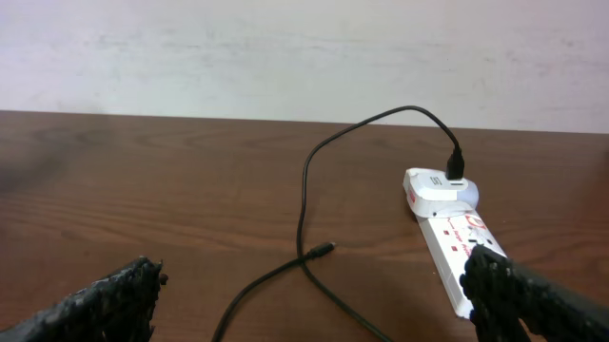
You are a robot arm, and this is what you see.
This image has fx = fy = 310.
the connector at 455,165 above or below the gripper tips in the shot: above
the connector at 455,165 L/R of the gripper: right
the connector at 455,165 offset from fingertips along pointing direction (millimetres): 230
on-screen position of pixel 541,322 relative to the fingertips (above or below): below
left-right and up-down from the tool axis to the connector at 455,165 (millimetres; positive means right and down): 162, 62
